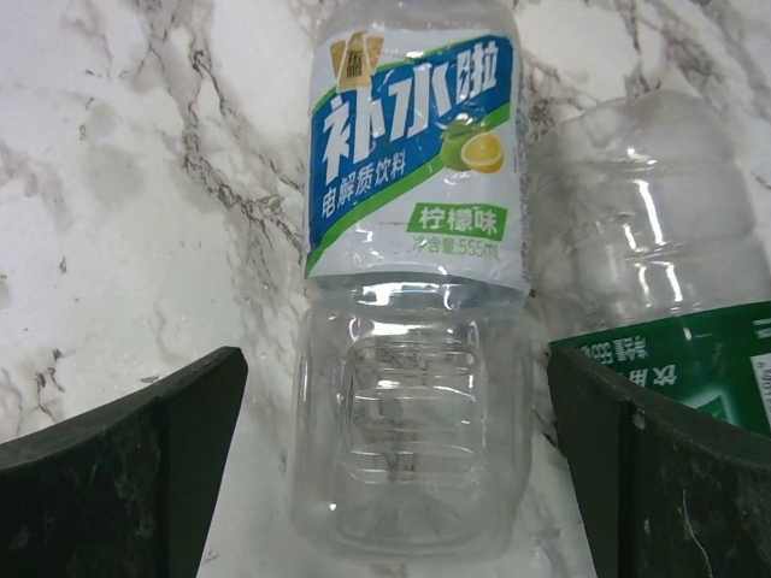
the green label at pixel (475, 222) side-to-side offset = Right: 2.1 cm.
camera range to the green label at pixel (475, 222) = 12.9 cm.
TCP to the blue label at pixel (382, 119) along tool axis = 3.8 cm.
